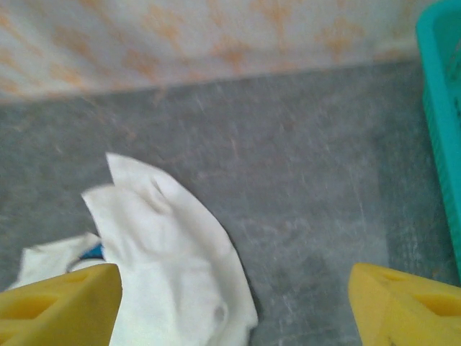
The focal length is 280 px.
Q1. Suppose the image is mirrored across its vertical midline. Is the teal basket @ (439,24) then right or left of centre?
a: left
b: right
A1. a

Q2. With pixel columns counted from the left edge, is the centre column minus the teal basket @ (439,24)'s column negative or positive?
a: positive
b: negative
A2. b

